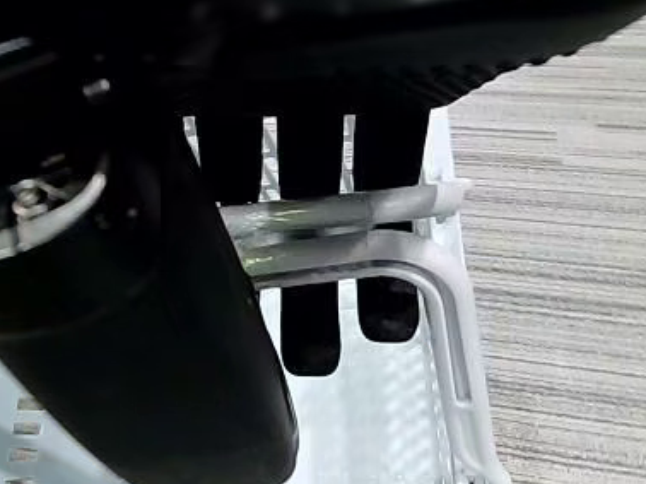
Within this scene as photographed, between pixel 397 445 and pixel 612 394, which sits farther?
pixel 612 394

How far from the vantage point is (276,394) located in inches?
3.23

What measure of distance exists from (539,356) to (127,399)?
728mm

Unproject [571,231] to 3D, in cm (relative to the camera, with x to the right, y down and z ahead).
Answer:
(38.0, -1.4, 84.4)

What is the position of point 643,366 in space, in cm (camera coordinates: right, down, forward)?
(40.6, 16.1, 69.8)

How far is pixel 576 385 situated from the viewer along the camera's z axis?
682 mm

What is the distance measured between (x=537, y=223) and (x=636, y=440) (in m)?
0.344

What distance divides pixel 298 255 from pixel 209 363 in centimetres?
4.2

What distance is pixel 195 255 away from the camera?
60 mm

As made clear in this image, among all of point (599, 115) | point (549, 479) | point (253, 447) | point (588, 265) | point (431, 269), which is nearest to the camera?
point (253, 447)

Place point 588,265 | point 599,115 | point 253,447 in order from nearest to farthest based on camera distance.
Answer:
point 253,447
point 588,265
point 599,115

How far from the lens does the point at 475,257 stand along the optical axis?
81.6 cm

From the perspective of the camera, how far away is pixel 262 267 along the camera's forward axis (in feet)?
0.339

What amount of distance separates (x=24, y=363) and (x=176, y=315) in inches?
0.74

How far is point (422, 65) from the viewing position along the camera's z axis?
0.214 feet

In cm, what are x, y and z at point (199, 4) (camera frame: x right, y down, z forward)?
(-1.2, -2.3, 5.2)

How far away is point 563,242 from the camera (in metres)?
0.832

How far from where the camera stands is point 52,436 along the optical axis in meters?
0.270

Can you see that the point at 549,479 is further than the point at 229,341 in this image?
Yes

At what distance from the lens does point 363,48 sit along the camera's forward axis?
0.195 ft

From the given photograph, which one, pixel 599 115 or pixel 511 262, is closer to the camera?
pixel 511 262

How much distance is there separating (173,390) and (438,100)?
6.3 cm
